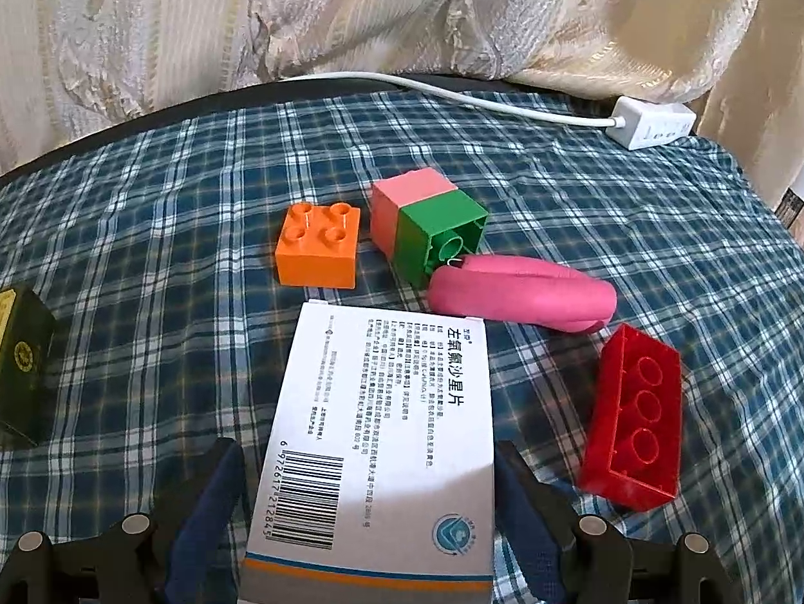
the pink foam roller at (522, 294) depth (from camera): 12.9 cm
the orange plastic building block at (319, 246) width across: 3.2 cm
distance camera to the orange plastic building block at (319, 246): 15.1 cm
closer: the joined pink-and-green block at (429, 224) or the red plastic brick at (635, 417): the red plastic brick
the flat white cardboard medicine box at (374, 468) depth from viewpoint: 10.1 cm
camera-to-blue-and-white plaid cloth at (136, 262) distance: 17.1 cm
